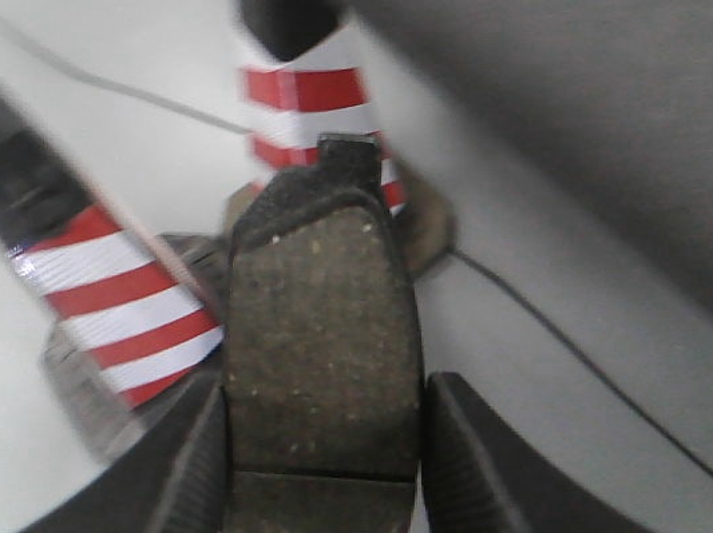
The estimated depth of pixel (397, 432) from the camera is 0.112 metres.
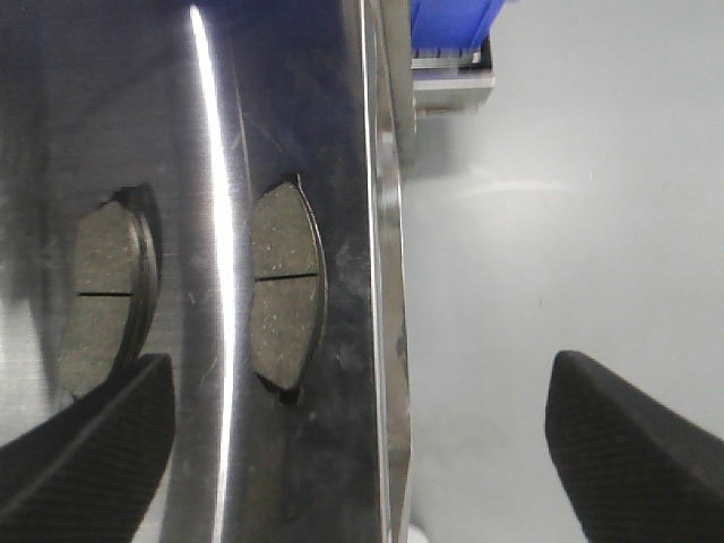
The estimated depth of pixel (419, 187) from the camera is 1.015 metres.
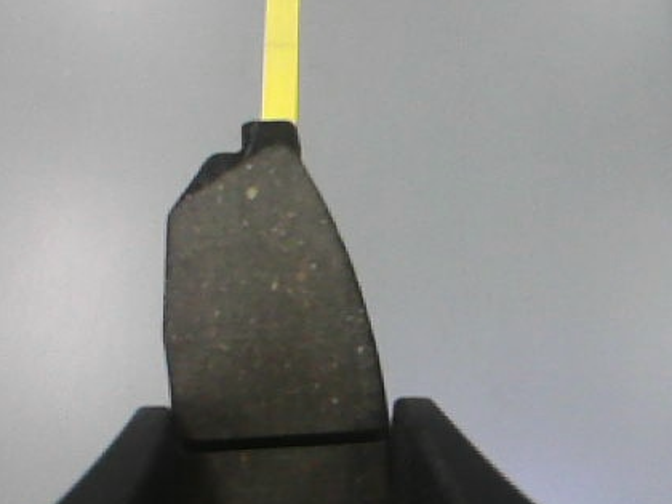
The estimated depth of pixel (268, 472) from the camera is 0.115 metres.
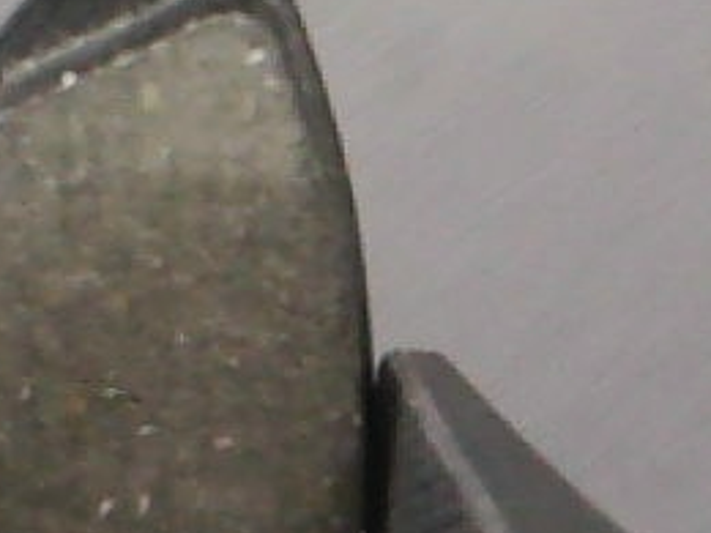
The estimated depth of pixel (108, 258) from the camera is 0.116 metres.
